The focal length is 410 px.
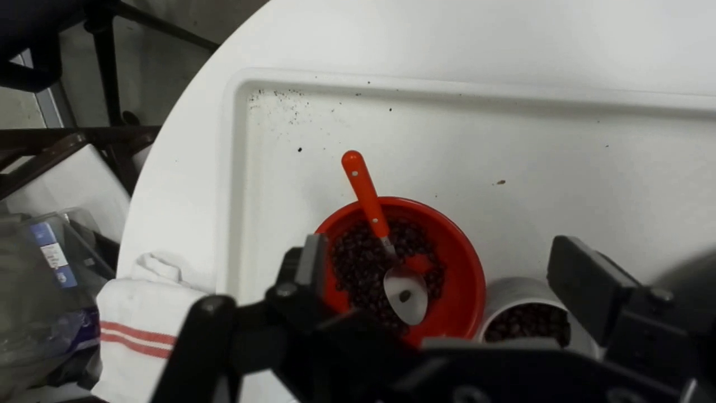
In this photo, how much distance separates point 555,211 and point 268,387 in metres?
0.356

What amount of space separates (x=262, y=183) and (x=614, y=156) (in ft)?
1.085

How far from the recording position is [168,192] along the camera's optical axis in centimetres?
46.4

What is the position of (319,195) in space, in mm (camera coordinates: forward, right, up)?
(420, -38, 7)

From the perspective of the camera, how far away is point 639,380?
0.077 m

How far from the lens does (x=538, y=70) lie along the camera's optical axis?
0.362m

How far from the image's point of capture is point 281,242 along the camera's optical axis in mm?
437

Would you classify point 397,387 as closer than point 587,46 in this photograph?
Yes

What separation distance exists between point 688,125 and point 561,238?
0.281m

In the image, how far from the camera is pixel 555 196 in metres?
0.368

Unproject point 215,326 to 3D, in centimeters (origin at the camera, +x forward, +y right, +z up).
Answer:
(9.9, -3.4, -3.0)

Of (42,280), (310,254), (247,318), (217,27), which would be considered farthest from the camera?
(217,27)

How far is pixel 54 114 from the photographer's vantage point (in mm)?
1364

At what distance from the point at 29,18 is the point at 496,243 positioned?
0.918 m

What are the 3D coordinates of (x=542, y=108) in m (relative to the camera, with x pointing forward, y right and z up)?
(0.358, 0.161, 0.081)

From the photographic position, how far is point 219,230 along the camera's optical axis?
1.373ft

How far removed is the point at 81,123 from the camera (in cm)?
142.2

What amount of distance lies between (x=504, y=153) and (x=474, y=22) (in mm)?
121

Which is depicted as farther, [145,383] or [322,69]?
[145,383]

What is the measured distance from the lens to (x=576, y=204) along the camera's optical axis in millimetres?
365

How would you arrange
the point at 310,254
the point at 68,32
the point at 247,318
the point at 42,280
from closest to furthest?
1. the point at 247,318
2. the point at 310,254
3. the point at 42,280
4. the point at 68,32

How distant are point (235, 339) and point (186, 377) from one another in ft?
0.061

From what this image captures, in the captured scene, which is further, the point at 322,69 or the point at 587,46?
the point at 322,69
